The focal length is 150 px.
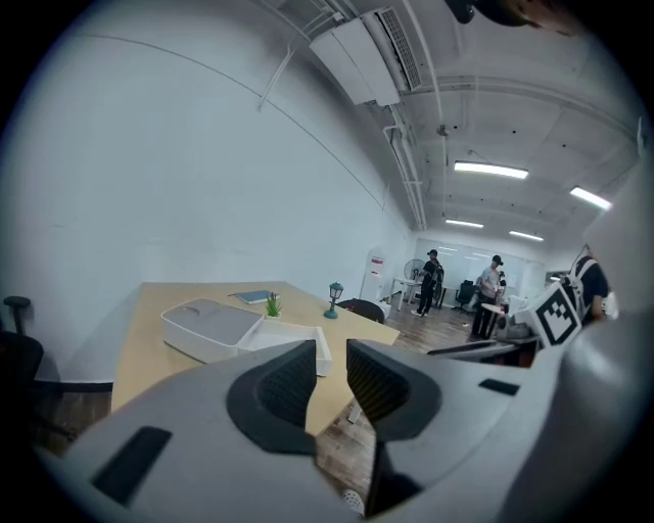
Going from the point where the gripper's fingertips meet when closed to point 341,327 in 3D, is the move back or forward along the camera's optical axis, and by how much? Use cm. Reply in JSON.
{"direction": "forward", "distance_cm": 58.0}

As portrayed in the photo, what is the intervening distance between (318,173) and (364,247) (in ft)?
4.678

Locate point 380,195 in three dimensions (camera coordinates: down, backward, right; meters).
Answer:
(-1.231, -2.645, 0.943)

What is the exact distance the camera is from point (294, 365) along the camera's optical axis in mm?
78

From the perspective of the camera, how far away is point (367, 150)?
6.660 ft

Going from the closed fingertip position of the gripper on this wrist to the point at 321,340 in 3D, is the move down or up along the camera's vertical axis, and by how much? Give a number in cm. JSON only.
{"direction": "down", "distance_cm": 18.7}

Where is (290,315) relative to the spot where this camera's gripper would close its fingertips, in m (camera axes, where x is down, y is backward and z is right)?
(0.204, -0.603, -0.195)

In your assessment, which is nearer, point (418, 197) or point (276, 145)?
point (276, 145)

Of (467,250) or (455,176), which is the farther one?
(467,250)

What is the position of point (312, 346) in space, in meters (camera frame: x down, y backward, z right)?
(0.057, -0.096, -0.012)

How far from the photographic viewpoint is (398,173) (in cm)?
325.1

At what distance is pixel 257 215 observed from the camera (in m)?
1.028

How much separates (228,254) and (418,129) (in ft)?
11.858

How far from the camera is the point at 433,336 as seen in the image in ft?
7.721

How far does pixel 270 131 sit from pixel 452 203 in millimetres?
5436

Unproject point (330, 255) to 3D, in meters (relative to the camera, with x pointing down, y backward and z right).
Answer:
(-0.074, -1.819, 0.013)

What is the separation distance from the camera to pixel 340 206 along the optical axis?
5.896ft

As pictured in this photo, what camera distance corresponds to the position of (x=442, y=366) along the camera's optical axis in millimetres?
52

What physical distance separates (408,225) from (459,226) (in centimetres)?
186.8

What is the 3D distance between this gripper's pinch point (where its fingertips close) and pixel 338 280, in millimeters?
1972

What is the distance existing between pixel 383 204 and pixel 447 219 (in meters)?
3.307

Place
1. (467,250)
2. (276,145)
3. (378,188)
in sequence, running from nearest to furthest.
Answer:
(276,145) → (378,188) → (467,250)

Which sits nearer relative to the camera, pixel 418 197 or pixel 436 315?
pixel 418 197

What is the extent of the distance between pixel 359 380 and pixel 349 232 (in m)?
2.049

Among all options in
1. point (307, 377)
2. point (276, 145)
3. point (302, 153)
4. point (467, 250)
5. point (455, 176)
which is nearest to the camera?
point (307, 377)

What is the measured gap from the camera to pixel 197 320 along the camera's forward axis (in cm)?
32.9

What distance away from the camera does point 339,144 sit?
1556 mm
